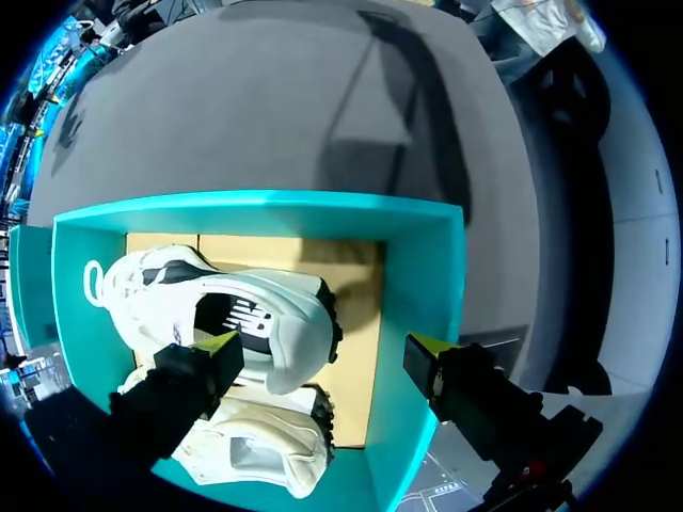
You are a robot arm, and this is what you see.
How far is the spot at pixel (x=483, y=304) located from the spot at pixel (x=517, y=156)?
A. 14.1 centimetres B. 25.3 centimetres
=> B
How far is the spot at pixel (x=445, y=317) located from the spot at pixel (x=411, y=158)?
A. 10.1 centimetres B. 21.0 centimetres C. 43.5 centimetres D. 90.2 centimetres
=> B
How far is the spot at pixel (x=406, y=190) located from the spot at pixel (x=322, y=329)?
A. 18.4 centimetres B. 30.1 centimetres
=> A
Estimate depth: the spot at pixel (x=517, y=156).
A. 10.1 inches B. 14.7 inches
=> A
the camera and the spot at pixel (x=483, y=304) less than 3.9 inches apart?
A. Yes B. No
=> B
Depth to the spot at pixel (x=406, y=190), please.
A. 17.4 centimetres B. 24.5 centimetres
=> B
